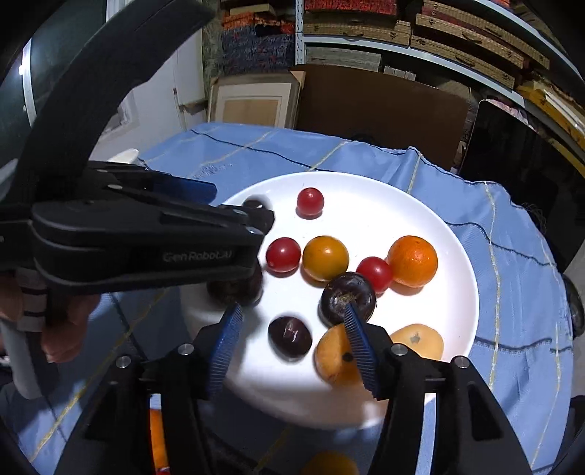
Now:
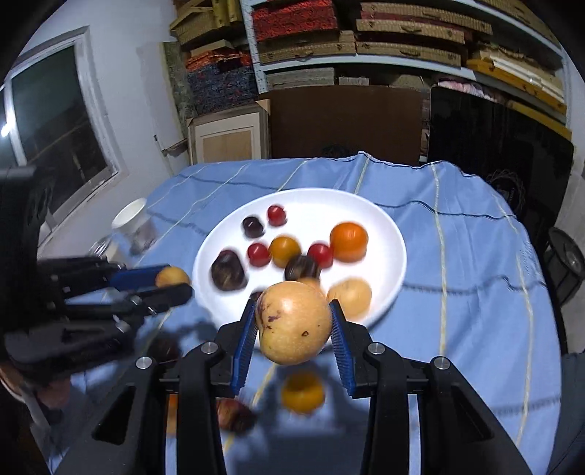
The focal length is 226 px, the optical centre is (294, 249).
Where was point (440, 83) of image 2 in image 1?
[488, 99]
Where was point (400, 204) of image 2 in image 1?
[457, 222]
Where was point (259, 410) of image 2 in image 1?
out of view
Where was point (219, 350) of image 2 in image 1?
on the gripper
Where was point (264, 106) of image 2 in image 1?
[298, 78]
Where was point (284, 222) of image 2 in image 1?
[320, 213]
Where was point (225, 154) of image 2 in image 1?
[246, 120]
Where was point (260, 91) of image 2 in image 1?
[297, 62]
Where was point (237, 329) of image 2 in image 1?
on the gripper
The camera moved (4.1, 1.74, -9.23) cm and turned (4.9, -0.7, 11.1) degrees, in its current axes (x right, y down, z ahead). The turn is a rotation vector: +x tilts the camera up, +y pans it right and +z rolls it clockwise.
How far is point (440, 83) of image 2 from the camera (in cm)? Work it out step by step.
Same point in image 1: (488, 99)
Lens distortion: too large to triangulate
Estimated depth ≈ 70.3 cm
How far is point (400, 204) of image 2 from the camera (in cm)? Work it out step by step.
Same point in image 1: (457, 222)
Lens distortion: too large to triangulate
Estimated depth ≈ 34.4 cm
